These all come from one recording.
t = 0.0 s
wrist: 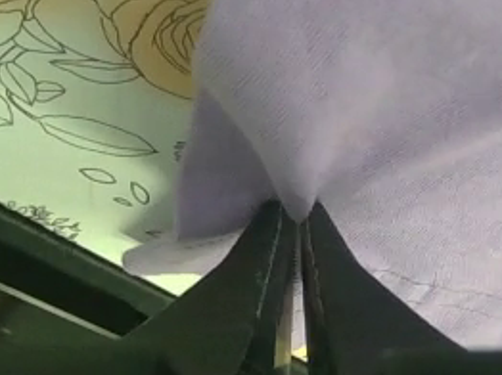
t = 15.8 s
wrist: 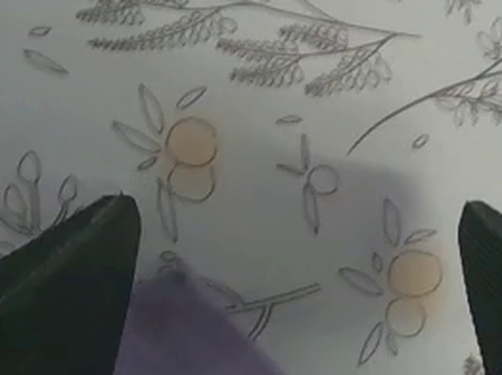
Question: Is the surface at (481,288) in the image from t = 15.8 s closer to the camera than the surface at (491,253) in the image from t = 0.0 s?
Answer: Yes.

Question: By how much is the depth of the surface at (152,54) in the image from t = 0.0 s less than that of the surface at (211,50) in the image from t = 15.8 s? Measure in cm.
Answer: 3.6 cm.

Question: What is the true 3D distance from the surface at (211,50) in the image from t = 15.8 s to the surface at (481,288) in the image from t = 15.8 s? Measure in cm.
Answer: 7.1 cm.

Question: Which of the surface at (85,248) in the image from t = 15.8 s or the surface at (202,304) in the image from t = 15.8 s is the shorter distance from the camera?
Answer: The surface at (85,248) in the image from t = 15.8 s.

